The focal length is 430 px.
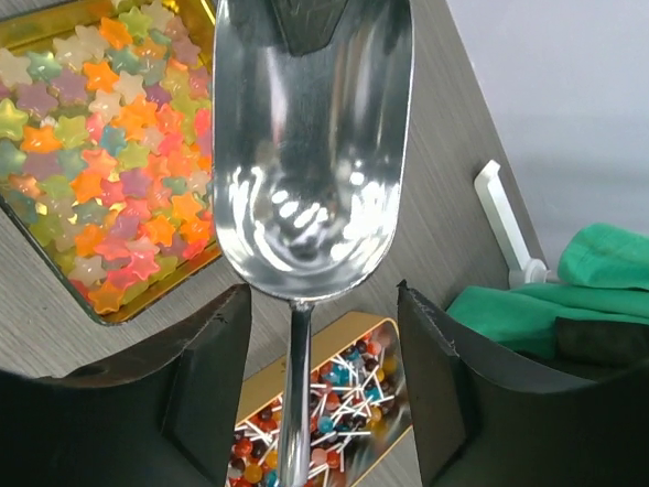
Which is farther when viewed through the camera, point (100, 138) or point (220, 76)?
point (100, 138)

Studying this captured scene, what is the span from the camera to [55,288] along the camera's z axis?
28.0 cm

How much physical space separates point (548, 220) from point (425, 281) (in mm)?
252

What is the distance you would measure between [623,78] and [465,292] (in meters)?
0.28

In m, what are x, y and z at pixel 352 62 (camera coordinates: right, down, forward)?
(0.008, -0.055, 0.131)

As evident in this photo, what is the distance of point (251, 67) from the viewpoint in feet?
0.43

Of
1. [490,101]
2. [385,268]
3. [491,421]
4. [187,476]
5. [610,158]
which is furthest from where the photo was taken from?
[490,101]

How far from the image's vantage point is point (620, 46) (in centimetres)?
43.4

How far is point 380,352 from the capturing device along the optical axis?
42.4 cm

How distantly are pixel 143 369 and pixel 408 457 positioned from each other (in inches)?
18.55

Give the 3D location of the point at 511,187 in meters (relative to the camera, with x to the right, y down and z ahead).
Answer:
(0.264, -0.079, 0.603)

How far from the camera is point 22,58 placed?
263 mm

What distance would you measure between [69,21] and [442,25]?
16.06 inches

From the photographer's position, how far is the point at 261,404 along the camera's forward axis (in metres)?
0.31

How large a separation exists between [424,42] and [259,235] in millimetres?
443

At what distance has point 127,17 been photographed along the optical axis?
0.972 ft

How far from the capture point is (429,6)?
0.50 metres

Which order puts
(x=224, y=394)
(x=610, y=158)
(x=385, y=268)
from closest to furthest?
(x=224, y=394) < (x=385, y=268) < (x=610, y=158)

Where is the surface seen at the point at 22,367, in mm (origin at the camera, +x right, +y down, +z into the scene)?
(-188, 77, 268)

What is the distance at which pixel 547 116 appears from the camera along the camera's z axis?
526mm

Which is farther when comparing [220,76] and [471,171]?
[471,171]

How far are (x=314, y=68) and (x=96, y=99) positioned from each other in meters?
0.22

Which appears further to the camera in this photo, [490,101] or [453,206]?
[490,101]
